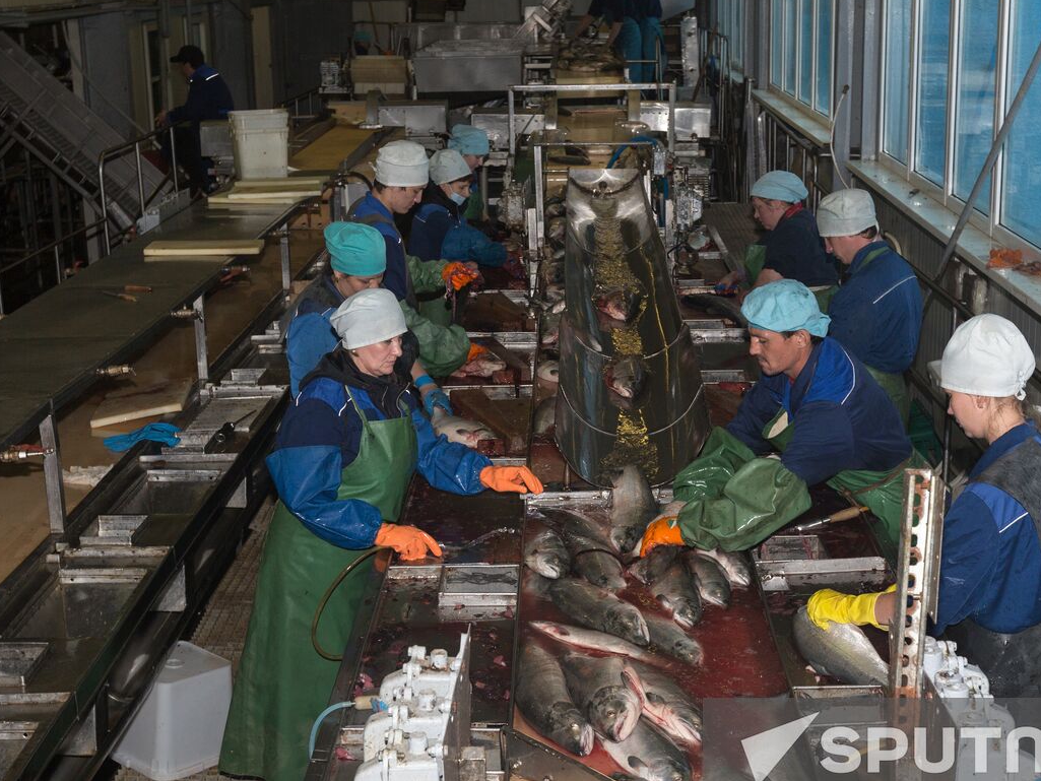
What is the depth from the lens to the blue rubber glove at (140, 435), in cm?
505.1
